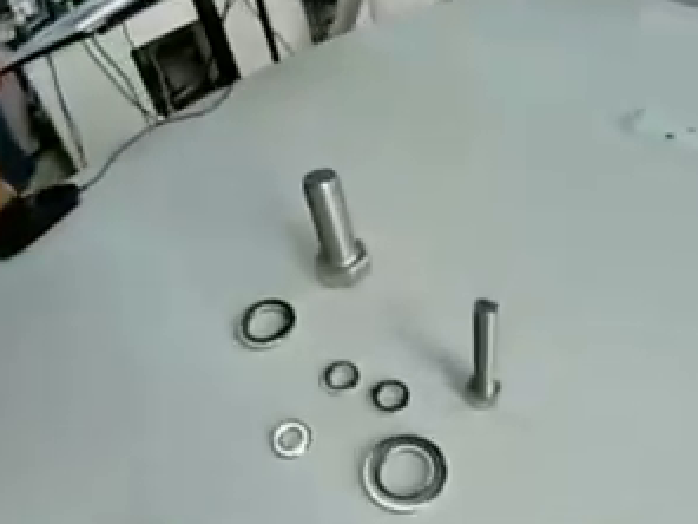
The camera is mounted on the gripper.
Say which is more distant from the camera: point <444, 319> or point <522, 218>.
Out of point <444, 319> and point <522, 218>, the one further from the camera is point <522, 218>.
Not the pixel distance, the real one: how far is point <409, 182> from point <437, 69>?
Between point <409, 182> and point <437, 69>, the distance is 232 millimeters.
Is it point <178, 41> or point <376, 147> that's farther from the camera?
In this photo, of point <178, 41> and point <376, 147>, the more distant one is point <178, 41>.
which one is more distant point <409, 182> or point <437, 69>
Out of point <409, 182> and point <437, 69>, the one further from the camera is point <437, 69>.
